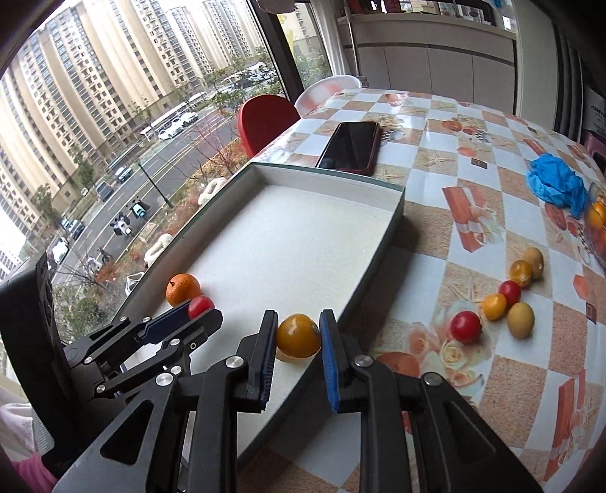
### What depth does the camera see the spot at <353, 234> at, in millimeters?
221 millimeters, roughly.

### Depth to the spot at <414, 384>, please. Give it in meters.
Depth: 0.068 meters.

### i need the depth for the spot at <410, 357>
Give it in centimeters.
It's roughly 14.3 centimeters from the lens.

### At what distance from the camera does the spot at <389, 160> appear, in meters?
Roughly 0.282 meters from the viewpoint.

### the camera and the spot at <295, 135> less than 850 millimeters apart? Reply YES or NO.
YES

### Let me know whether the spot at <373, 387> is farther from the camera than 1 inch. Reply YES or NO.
YES

